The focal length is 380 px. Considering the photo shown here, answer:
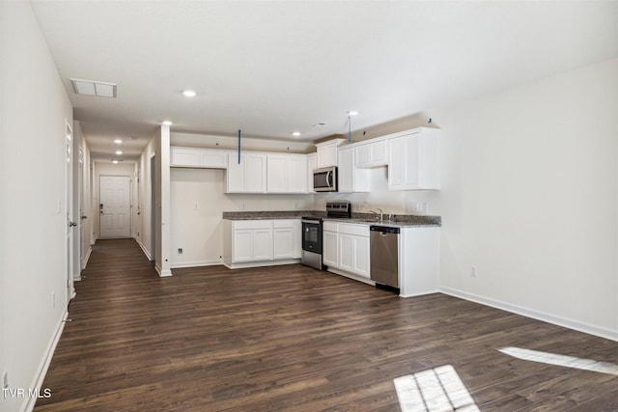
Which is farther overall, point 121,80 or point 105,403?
point 121,80

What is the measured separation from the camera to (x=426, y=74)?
3693 millimetres

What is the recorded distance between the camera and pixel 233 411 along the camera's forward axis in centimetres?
214

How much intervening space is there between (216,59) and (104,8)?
3.27 ft

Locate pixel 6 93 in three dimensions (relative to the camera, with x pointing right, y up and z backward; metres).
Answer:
(-1.46, 0.54, -1.82)

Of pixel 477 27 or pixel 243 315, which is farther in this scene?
pixel 243 315

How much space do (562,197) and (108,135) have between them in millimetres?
7128

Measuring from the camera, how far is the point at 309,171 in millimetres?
7574

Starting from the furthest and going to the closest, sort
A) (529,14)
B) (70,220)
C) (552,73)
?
(70,220)
(552,73)
(529,14)

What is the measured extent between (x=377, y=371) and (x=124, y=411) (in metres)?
1.60

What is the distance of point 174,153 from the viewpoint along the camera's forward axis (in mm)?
6504

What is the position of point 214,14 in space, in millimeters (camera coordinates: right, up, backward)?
(-630, 1280, -2539)

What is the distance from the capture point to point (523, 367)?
273 cm

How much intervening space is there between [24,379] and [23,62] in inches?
71.6

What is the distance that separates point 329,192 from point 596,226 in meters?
4.27

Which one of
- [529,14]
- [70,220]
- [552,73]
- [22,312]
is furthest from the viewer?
[70,220]

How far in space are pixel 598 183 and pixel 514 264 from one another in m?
1.15

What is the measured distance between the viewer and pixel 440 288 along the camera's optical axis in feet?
16.4

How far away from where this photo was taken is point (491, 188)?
14.3 feet

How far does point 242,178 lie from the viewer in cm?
701

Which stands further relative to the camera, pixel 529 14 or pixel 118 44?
pixel 118 44

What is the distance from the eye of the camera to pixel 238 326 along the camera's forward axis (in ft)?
11.9

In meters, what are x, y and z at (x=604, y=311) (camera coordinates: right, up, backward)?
(2.61, -0.93, -3.35)
